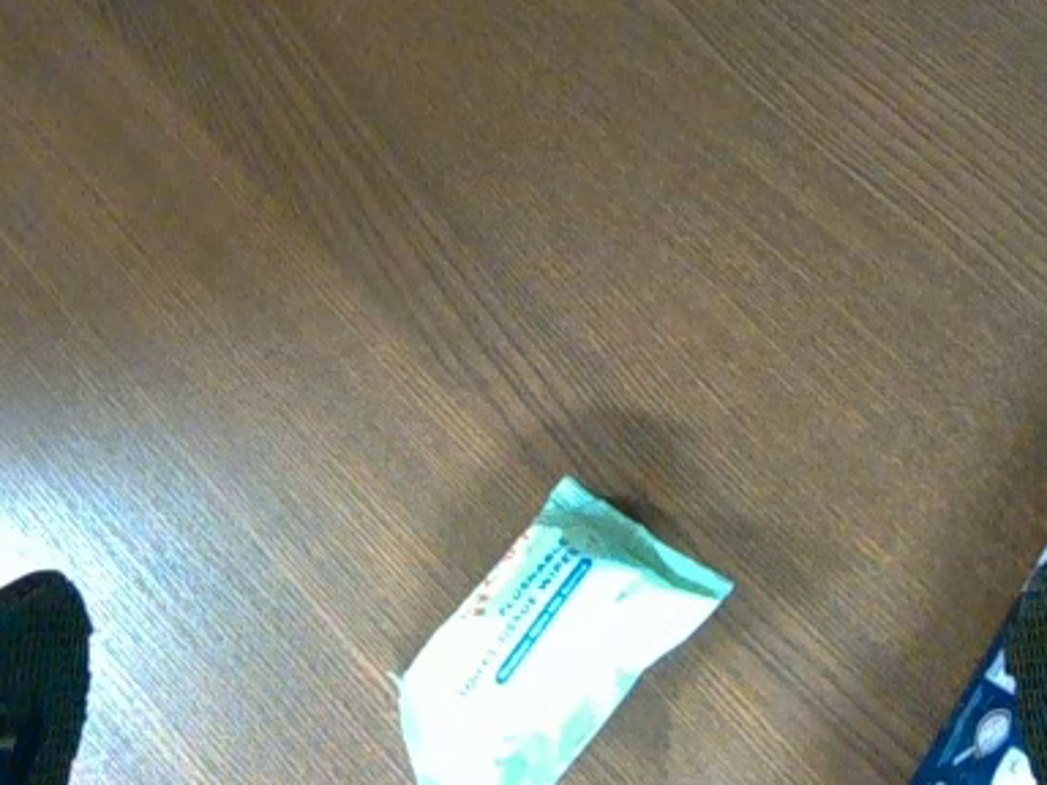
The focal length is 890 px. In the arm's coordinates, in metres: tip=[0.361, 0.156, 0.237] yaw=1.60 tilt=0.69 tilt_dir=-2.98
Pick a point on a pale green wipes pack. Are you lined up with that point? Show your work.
Pale green wipes pack: pixel (590, 601)
Going straight down, the gripper lands at: (645, 547)
Gap right in the image ≈ -0.017 m
Gap up in the image ≈ -0.016 m
Image right, in the arm's axes = (cos(yaw), sin(yaw)) = (cos(1.60), sin(1.60)) = (-0.029, 1.000)
Image up, in the arm's axes = (-sin(yaw), cos(yaw)) = (-1.000, -0.029)
Move = gap right * image right + gap up * image up = -0.017 * (-0.029, 1.000) + (-0.016) * (-1.000, -0.029) = (0.016, -0.017) m
Target = tip + move = (0.361, 0.156) + (0.016, -0.017) = (0.377, 0.139) m
Distance to move = sqrt(0.016^2 + (-0.017)^2) = 0.023 m
Lined up (within 0.02 m)? 0.023 >= 0.02, so no
